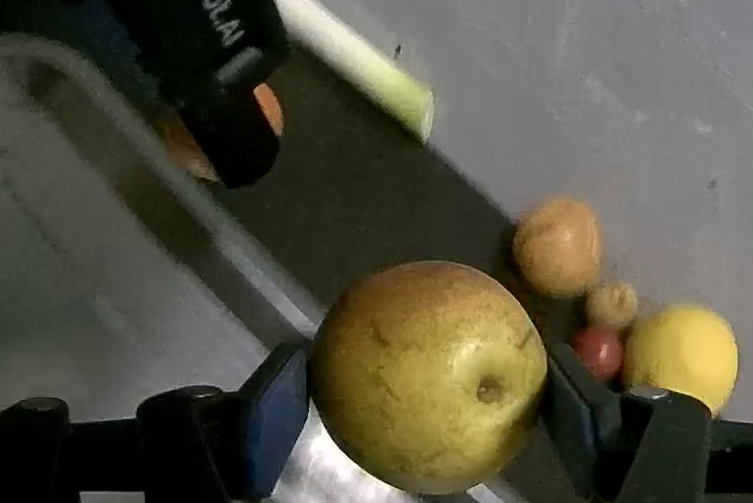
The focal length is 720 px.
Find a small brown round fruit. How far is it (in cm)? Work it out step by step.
Location: (554, 238)
Opposite edges: (557, 197), (557, 296)
Span in pixels = 296 − 197 = 99 px
Actual span ≈ 4.5 cm
Depth = focal length × actual span / span in pixels = 720 × 4.5 / 99 = 32.7 cm
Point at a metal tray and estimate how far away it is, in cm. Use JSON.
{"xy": [52, 256], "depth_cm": 20.3}
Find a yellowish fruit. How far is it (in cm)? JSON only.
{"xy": [678, 348], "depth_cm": 29.3}
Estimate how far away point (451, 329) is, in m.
0.127
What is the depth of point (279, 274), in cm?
23.3
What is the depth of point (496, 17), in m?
0.338
